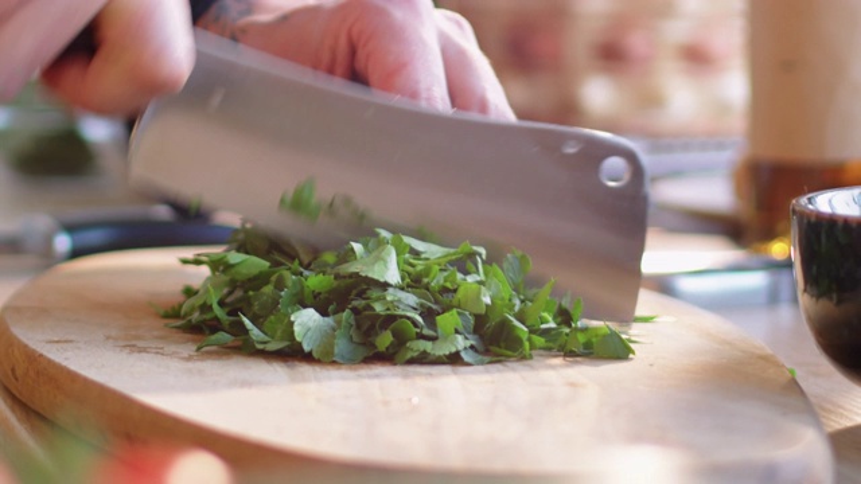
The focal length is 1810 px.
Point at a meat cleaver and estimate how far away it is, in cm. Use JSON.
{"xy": [396, 172], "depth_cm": 67.4}
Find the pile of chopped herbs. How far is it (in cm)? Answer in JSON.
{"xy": [385, 305], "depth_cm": 62.0}
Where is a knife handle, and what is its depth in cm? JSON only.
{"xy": [115, 231], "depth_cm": 93.6}
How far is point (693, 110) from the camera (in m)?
1.263
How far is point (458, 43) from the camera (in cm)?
75.8
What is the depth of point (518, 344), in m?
0.623
